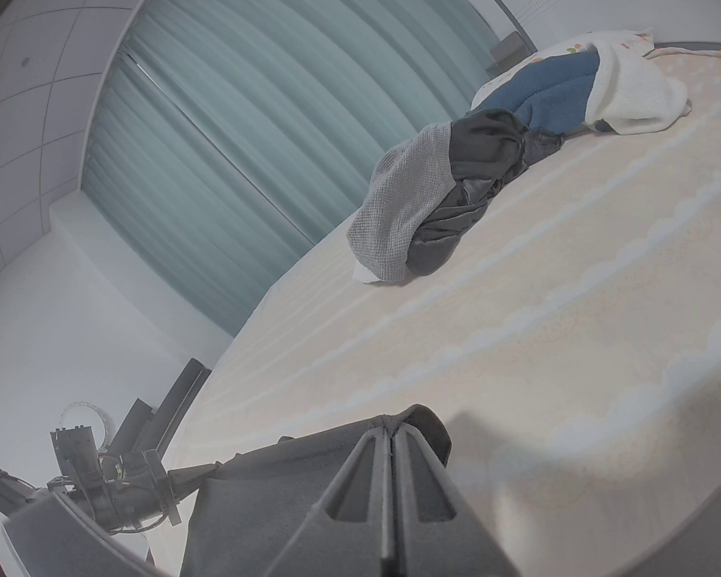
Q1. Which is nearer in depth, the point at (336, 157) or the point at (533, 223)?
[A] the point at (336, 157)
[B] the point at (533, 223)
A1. B

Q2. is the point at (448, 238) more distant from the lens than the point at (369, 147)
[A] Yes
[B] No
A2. B

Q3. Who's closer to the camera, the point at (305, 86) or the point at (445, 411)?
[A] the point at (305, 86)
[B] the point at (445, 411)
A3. B

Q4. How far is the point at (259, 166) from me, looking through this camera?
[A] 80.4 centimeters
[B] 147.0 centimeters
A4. B

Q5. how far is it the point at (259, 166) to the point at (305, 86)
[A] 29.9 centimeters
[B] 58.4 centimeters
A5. B

